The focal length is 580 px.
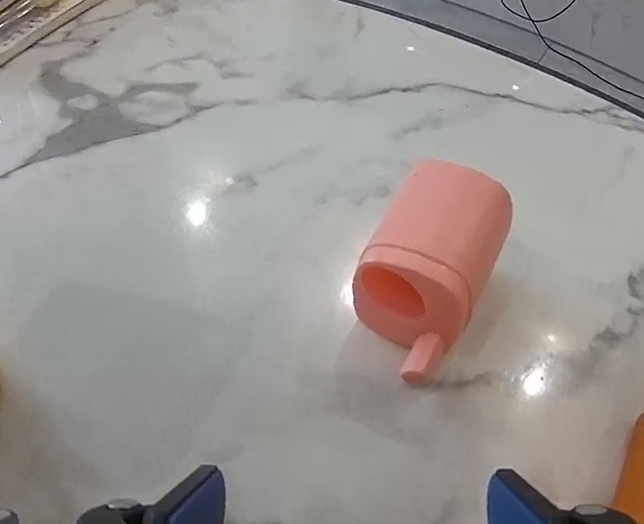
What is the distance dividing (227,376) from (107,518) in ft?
0.52

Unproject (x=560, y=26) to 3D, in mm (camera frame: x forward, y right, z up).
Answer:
(1434, 640, 673)

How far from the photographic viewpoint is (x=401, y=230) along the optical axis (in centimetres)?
23.8

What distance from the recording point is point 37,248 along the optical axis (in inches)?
11.31

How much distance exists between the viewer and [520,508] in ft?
0.34

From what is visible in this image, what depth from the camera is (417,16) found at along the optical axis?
148.5cm

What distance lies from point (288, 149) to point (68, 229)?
137mm

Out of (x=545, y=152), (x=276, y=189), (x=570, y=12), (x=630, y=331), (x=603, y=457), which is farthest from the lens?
(x=570, y=12)

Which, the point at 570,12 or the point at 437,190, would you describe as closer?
the point at 437,190

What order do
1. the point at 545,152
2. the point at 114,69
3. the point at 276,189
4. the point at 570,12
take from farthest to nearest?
the point at 570,12 → the point at 114,69 → the point at 545,152 → the point at 276,189

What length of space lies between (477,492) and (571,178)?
23.2 cm

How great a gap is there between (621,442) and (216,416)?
17.9cm

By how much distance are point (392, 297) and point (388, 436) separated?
2.26 inches

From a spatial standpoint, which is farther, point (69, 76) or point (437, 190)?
point (69, 76)

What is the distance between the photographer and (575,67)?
139.3cm

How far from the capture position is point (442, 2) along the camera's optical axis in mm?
1578

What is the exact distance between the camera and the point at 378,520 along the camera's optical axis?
0.20 meters

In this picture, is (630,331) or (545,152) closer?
(630,331)

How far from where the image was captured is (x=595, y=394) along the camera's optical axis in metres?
0.25

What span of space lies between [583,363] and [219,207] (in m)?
0.20

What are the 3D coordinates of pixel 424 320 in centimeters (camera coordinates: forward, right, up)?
(23.7, 4.2, -2.3)

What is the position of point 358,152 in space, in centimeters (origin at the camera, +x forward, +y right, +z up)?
(35.4, 2.2, 6.7)

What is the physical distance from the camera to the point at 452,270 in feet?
0.73
